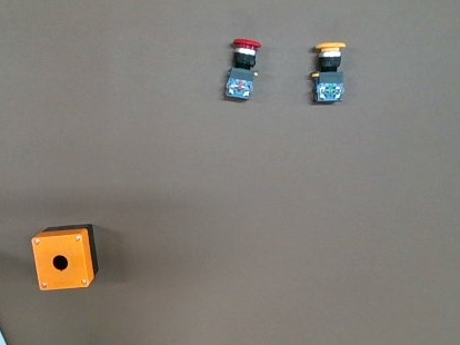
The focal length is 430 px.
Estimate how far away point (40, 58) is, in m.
0.613
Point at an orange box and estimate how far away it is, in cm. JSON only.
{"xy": [65, 248], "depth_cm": 59.6}
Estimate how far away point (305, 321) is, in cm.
66.7
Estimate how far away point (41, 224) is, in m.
0.656
